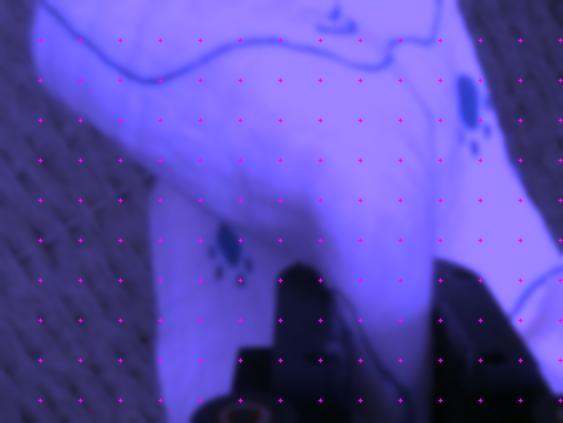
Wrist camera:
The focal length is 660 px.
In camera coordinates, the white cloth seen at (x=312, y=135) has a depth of 3.6 in.
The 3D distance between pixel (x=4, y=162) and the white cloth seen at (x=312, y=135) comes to 6.9 in.
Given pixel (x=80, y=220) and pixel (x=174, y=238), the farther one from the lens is pixel (x=80, y=220).
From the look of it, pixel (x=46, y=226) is 9.3 in from the camera.
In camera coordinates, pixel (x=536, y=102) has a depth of 8.9 in.
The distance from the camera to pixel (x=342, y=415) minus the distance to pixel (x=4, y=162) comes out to -6.2 in.
